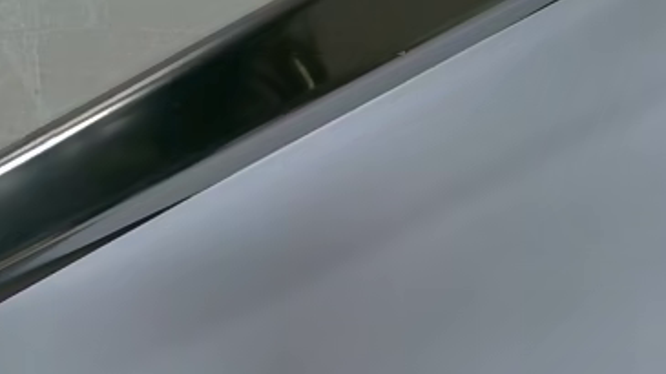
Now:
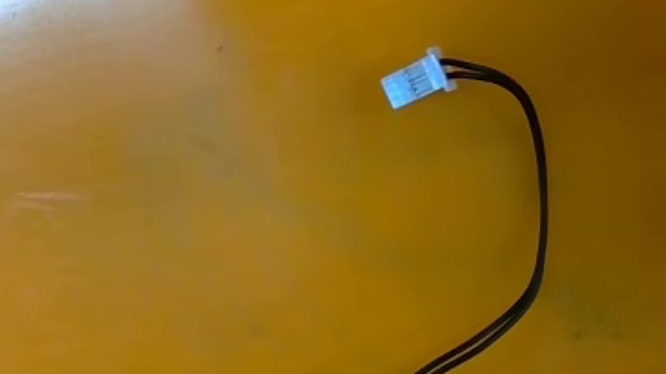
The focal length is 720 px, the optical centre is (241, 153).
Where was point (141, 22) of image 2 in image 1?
out of view
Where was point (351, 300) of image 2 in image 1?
out of view
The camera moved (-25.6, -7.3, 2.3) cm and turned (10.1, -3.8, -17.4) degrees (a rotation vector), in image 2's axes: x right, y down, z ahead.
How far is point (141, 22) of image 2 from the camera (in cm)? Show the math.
Same point in image 1: out of view, so can't triangulate
Depth by eye ≈ 9.9 cm
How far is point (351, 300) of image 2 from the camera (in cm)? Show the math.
Same point in image 1: out of view, so can't triangulate
Depth by eye ≈ 10.1 cm
